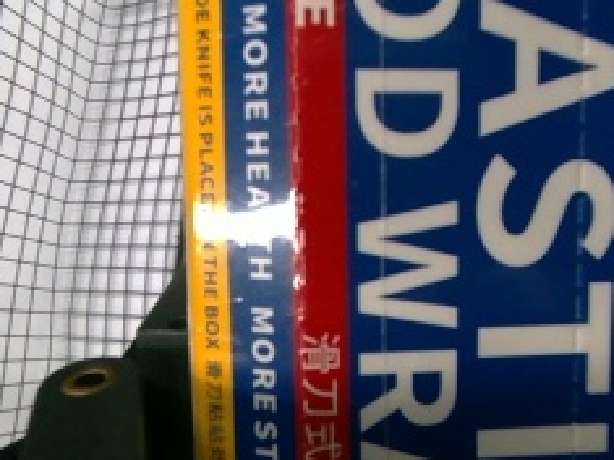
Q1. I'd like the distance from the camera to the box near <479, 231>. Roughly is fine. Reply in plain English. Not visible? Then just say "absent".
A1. The box near <479, 231> is at a depth of 6 centimeters.

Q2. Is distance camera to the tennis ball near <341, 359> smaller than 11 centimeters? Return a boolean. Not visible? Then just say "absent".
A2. absent

